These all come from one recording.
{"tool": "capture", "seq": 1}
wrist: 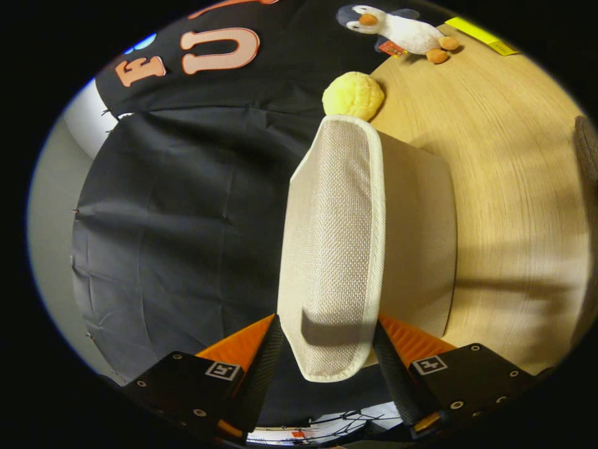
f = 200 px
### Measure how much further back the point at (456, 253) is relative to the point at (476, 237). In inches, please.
1.0 inches

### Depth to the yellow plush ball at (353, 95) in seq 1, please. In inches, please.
15.0 inches

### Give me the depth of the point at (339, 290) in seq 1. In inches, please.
4.6 inches

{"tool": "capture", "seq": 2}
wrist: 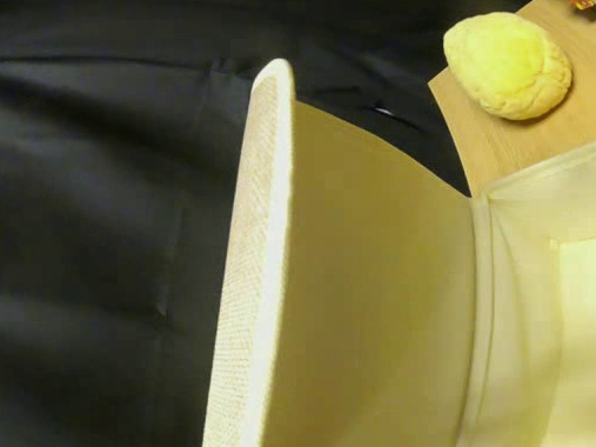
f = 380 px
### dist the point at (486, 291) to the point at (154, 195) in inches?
22.8 inches

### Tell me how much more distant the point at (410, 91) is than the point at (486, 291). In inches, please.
23.7 inches

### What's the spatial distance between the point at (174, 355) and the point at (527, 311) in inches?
19.7 inches

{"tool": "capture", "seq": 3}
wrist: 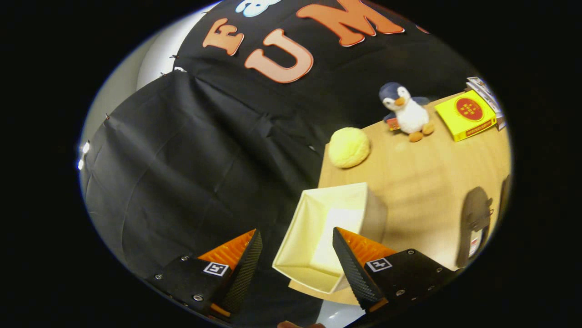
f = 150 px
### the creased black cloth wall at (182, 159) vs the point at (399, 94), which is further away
the creased black cloth wall at (182, 159)

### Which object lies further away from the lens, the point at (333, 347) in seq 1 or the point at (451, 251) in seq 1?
the point at (451, 251) in seq 1

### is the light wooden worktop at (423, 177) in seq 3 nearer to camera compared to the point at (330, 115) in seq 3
yes

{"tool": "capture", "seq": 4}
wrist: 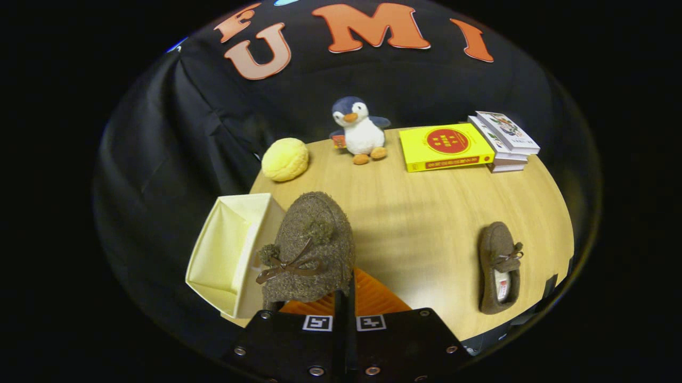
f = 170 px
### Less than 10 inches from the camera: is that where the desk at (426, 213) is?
no

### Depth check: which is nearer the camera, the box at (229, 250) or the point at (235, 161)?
the box at (229, 250)

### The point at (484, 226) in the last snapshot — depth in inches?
12.0 inches

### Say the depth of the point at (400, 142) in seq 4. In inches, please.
21.4 inches

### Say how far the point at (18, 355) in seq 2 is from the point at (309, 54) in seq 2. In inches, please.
35.6 inches

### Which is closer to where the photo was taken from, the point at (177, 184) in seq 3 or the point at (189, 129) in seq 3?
the point at (177, 184) in seq 3

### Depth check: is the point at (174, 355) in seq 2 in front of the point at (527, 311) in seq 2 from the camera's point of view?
no

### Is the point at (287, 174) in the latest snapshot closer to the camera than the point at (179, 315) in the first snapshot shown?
yes

